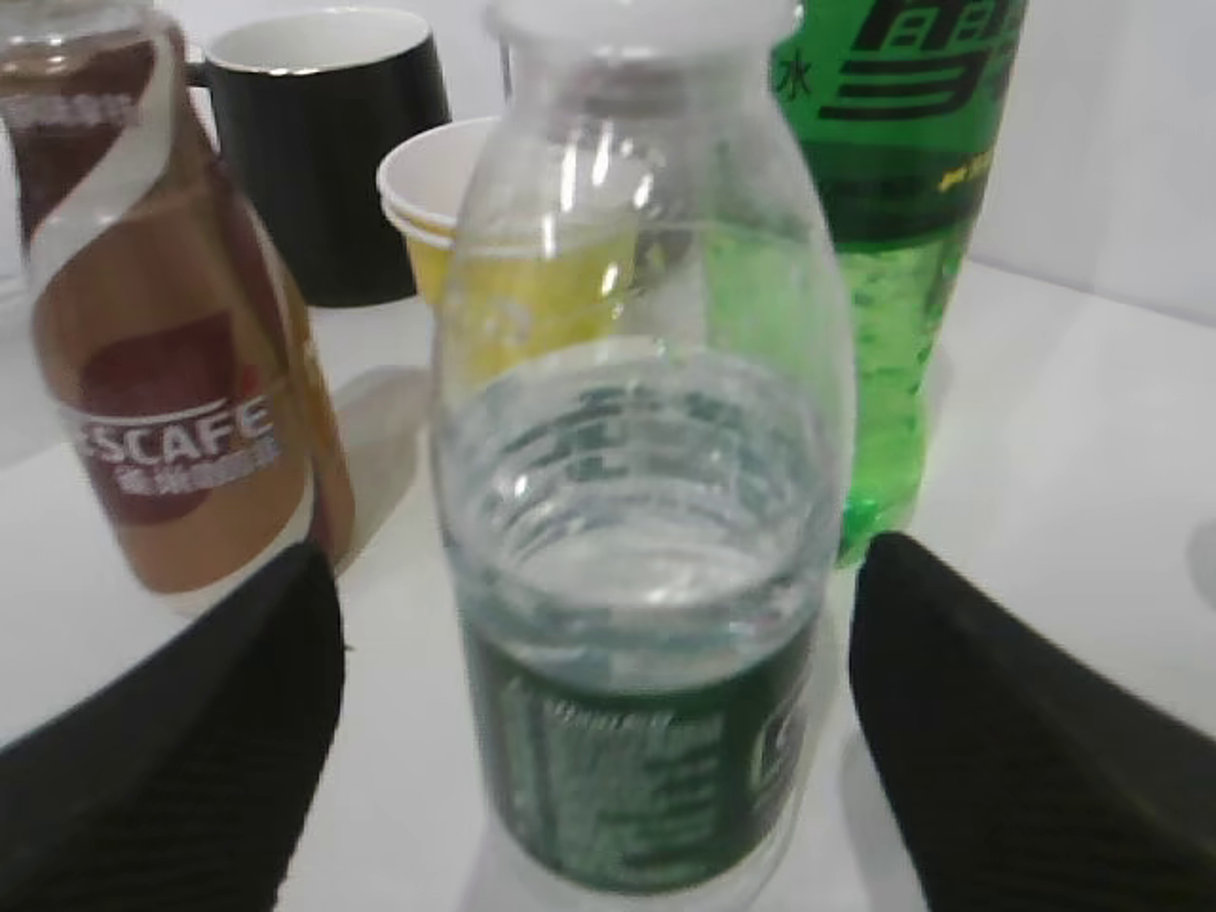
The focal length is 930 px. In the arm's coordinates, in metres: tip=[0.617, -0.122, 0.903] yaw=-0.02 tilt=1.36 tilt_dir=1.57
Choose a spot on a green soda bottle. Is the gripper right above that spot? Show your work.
Green soda bottle: at (888, 86)
Where the gripper would land: (603, 617)
Offset right in the image ~ 0.053 m
Offset up in the image ~ 0.083 m
Image right, in the arm's axes = (cos(yaw), sin(yaw)) = (cos(-0.02), sin(-0.02)) = (1.000, -0.020)
Image up, in the arm's axes = (-sin(yaw), cos(yaw)) = (0.020, 1.000)
Move = offset right * image right + offset up * image up = 0.053 * (1.000, -0.020) + 0.083 * (0.020, 1.000) = (0.055, 0.082) m
Goal = tip + move = (0.617, -0.122) + (0.055, 0.082) = (0.672, -0.040) m
Length of the move = sqrt(0.055**2 + 0.082**2) = 0.099 m
Lined up (within 0.02 m)? 0.099 >= 0.02, so no
